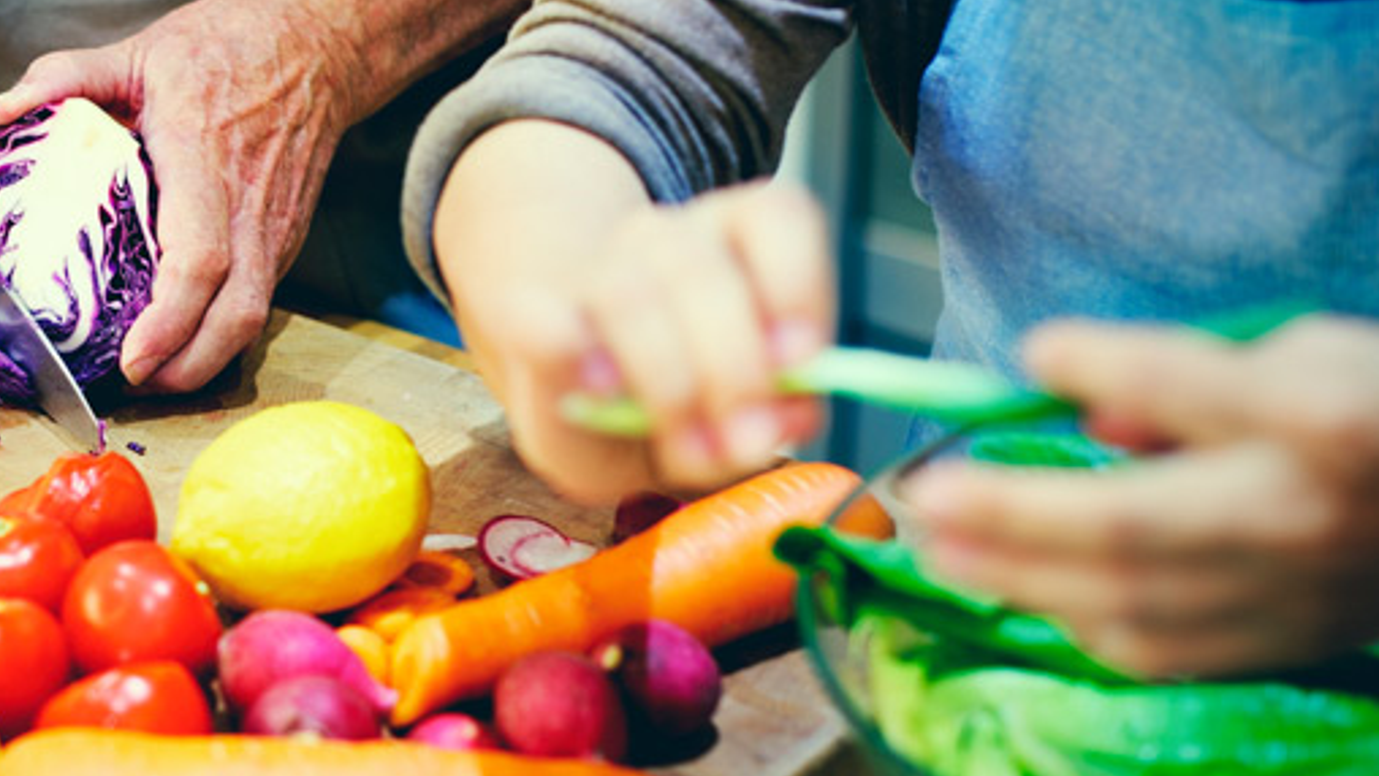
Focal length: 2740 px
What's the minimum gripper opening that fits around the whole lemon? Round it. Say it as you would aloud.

seven centimetres

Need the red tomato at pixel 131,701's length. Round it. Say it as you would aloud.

five centimetres

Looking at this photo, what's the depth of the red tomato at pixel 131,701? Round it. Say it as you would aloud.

eighty centimetres

